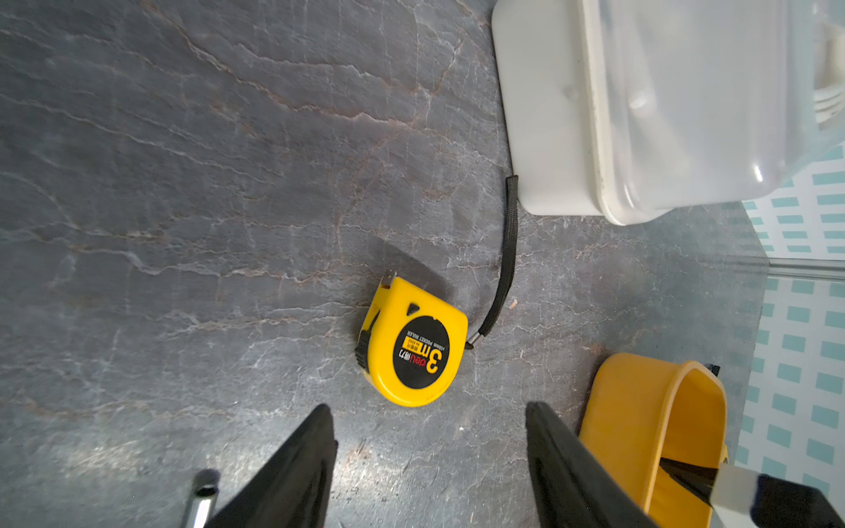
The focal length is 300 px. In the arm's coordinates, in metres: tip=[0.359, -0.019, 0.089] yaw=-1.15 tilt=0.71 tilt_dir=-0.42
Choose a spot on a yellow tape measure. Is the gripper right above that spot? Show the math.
Yellow tape measure: at (409, 350)
Where the gripper would land: (368, 369)
Gap right in the picture ≈ 0.020 m
Gap up in the picture ≈ 0.005 m
Picture right, in the arm's axes = (cos(yaw), sin(yaw)) = (cos(-1.15), sin(-1.15)) = (0.408, -0.913)
Picture up, in the arm's axes = (-sin(yaw), cos(yaw)) = (0.913, 0.408)
Move = gap right · picture right + gap up · picture up = 0.020 · (0.408, -0.913) + 0.005 · (0.913, 0.408) = (0.013, -0.016) m
Goal = tip + move = (0.359, -0.019) + (0.013, -0.016) = (0.372, -0.035) m
Distance to move = √(0.013² + (-0.016)²) = 0.021 m
Lined up (within 0.02 m)? 0.021 ≥ 0.02, so no
